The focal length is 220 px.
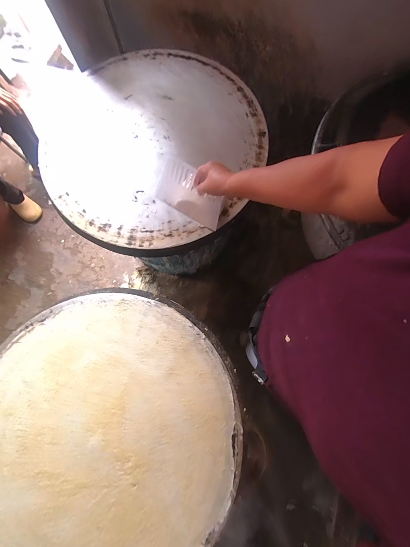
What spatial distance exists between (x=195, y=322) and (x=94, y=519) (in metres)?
0.444

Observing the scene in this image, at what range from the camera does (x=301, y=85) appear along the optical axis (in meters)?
0.859

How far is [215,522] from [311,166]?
69.4 cm

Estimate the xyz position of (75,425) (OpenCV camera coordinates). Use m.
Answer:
(-0.286, 0.334, 0.488)

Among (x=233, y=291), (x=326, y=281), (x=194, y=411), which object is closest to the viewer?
(x=326, y=281)

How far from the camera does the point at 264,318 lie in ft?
1.397

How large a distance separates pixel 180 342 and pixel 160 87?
722 mm

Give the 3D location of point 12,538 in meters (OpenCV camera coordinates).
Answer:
(-0.396, 0.545, 0.456)

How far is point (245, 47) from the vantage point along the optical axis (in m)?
0.815

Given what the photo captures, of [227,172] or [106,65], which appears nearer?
[227,172]

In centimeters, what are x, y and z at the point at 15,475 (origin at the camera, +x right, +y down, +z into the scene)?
(-40.4, 43.0, 47.1)

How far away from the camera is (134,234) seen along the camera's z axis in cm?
56.9

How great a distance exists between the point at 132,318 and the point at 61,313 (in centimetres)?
17.3

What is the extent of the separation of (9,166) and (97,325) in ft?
5.451

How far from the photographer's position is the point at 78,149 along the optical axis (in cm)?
62.3

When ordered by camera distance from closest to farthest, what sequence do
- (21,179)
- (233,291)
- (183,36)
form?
(183,36)
(233,291)
(21,179)

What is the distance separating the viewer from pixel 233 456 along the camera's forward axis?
1.601 feet

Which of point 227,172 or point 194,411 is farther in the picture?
point 194,411

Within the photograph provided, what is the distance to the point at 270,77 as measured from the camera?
87.1cm

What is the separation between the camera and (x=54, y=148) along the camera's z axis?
0.618 m

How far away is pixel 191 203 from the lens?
0.548 metres

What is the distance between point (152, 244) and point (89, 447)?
0.469 m

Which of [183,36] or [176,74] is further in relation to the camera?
[183,36]
